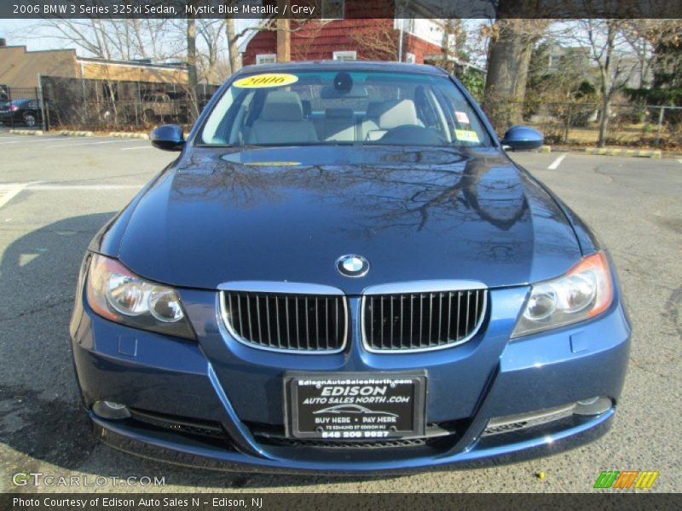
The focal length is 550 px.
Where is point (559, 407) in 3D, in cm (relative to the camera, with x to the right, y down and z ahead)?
(73, 50, 183)

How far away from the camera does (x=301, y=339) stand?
68.7 inches

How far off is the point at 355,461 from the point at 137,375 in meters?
0.74

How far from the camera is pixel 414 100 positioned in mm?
3484

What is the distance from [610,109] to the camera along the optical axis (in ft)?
55.7

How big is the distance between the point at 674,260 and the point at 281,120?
373 centimetres

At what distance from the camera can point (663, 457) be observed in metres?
2.21

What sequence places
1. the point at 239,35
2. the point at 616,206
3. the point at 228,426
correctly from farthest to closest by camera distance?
1. the point at 239,35
2. the point at 616,206
3. the point at 228,426

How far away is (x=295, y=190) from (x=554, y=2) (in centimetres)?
1704

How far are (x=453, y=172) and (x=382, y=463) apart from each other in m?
1.40

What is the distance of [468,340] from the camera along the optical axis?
5.74 feet

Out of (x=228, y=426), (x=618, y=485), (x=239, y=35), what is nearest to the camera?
(x=228, y=426)

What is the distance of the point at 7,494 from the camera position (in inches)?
79.0

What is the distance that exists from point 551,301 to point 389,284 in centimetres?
55

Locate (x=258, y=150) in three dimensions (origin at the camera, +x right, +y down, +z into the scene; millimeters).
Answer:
(-450, -576, 3023)

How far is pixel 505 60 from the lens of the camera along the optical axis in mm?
17719

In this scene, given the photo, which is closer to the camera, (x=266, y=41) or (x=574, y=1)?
(x=574, y=1)

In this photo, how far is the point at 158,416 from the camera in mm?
1817

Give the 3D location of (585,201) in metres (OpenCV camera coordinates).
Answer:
(3.34, -0.74, 7.57)

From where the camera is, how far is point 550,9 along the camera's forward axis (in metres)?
16.4

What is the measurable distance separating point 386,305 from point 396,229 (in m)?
0.33

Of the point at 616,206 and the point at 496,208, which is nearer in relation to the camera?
the point at 496,208

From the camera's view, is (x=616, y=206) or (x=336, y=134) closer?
(x=336, y=134)
